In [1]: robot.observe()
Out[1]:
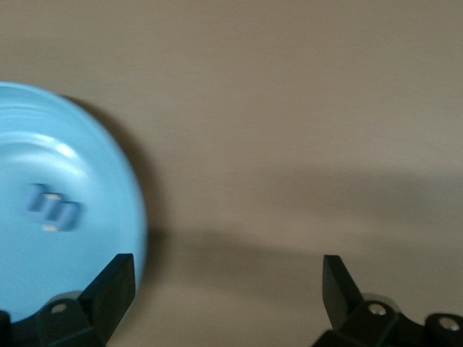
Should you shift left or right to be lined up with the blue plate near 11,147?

left

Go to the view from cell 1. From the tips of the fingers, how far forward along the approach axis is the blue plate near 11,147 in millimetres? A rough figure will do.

72 millimetres

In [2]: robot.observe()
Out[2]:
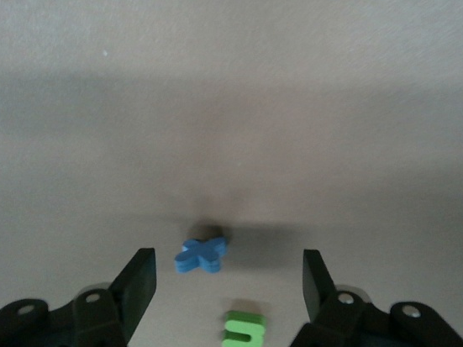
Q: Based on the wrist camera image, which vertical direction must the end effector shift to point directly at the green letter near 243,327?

down

